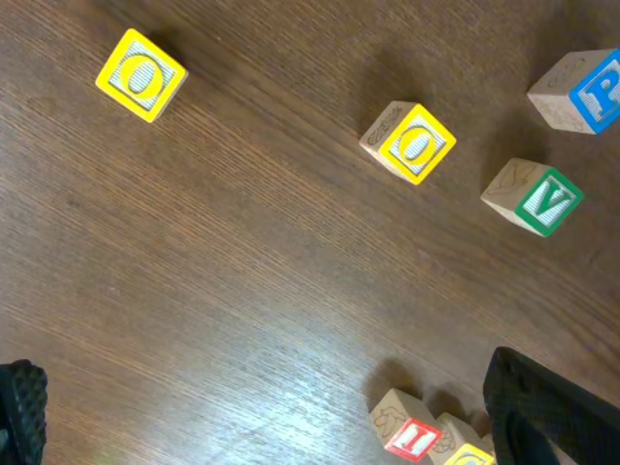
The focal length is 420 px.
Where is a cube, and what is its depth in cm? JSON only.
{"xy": [408, 141], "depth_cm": 21.2}
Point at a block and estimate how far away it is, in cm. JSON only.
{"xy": [589, 88], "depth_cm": 21.0}
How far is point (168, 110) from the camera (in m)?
0.226
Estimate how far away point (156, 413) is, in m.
0.291
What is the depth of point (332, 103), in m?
0.232
